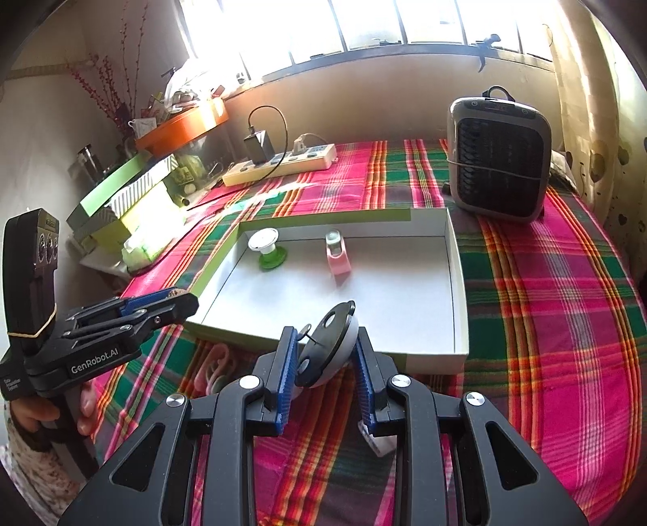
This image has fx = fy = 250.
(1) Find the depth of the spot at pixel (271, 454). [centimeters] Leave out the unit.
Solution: 13.8
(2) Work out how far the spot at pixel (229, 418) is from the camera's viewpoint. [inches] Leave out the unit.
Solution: 2.4
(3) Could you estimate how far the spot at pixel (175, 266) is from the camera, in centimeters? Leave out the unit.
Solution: 34.4
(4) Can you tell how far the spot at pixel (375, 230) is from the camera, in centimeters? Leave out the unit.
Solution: 25.2
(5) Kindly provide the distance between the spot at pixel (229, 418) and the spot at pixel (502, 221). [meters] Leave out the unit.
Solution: 0.304
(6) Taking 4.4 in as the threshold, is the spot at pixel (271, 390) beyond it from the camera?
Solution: no
